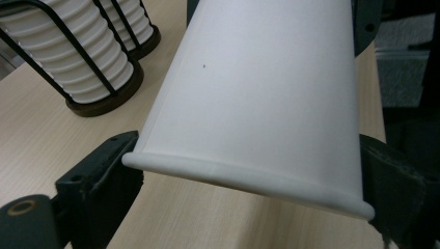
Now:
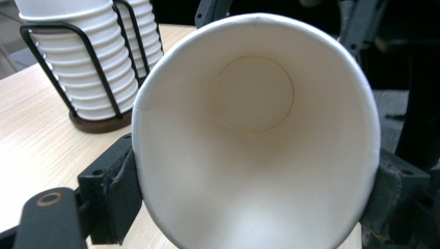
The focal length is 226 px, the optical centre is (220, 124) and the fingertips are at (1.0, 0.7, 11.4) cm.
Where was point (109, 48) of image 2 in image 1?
[82, 20]
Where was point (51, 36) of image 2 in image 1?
[15, 17]
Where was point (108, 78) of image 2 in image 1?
[91, 54]
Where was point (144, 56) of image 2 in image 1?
[128, 26]
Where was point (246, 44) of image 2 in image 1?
out of view
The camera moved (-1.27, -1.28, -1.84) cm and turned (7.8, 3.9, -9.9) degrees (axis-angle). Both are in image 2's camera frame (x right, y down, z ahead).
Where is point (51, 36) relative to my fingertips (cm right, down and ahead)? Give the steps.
In image 1: (15, 17)
Lens distortion: small
Without the rotation = (15, 17) rotated by (-7.8, -3.9, 9.9) degrees = (19, 13)
Shift in x = 19 − 51 = -32 px
Pixels from centre = 19 − 220 = -201 px
Depth = (focal length × move right − pixels from centre × move ahead) / shift = (226 × (-1.27) − (-201) × (-1.84)) / (-32) = (-287.02 − 369.84) / (-32) = -656.86 / (-32) = 20.5 cm
Right of the camera ≈ -15.5 cm
Down from the camera ≈ -8.1 cm
Offset = (right, down, depth) − fingertips = (-15.5, -8.1, 20.5) − (1.0, 0.7, 11.4) = (-16.5, -8.8, 9.1) cm
Would the fingertips close on that exact spot? no
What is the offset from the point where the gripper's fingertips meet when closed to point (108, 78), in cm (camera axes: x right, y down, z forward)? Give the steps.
In image 1: (91, 54)
Lens distortion: small
Without the rotation = (91, 54) rotated by (-7.8, -3.9, 9.9) degrees = (87, 62)
Shift in x = 87 − 108 = -21 px
Pixels from centre = 87 − 220 = -133 px
Depth = (focal length × move right − pixels from centre × move ahead) / shift = (226 × (-1.27) − (-133) × (-1.84)) / (-21) = (-287.02 − 244.72) / (-21) = -531.74 / (-21) = 25.3 cm
Right of the camera = (x − centre x) × depth / focal length = (108 − 220) × 25.3 / 226 = -12.5 cm
Down from the camera = (y − centre y) × depth / focal length = (78 − 124) × 25.3 / 226 = -5.1 cm
Offset = (right, down, depth) − fingertips = (-12.5, -5.1, 25.3) − (1.0, 0.7, 11.4) = (-13.5, -5.8, 13.9) cm
Would the fingertips close on that exact spot? no
